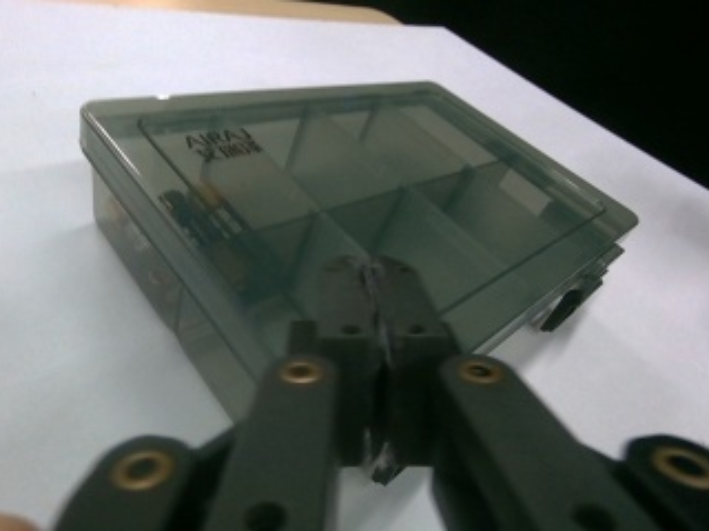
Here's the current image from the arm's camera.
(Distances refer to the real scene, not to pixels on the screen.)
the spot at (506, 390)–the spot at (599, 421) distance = 6 inches
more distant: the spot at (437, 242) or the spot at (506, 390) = The spot at (437, 242)
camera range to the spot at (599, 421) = 8 inches
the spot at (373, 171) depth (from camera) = 8 inches
